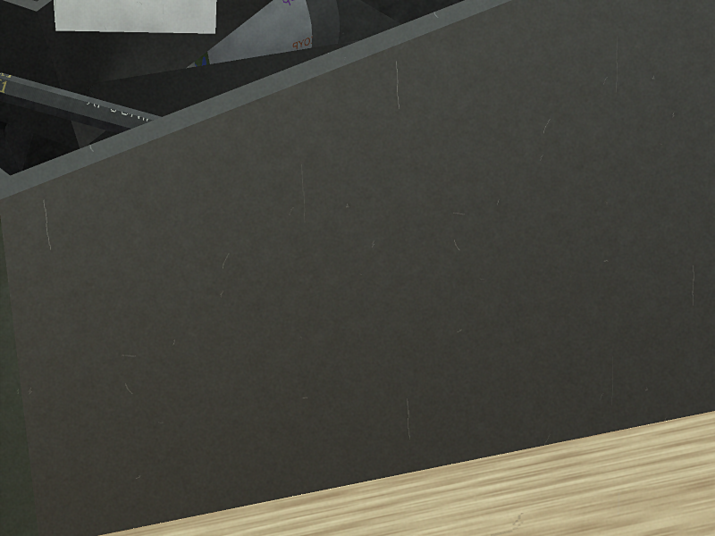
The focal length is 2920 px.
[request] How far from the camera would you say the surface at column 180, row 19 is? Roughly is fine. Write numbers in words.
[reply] One hundred four centimetres.
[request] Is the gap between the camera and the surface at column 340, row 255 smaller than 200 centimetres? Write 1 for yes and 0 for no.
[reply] 1
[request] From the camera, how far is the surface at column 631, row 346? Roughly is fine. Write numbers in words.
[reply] One hundred centimetres.
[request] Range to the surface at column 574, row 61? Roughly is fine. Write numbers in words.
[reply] Ninety-two centimetres.
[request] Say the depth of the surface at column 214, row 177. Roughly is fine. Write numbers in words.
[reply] Eighty-five centimetres.
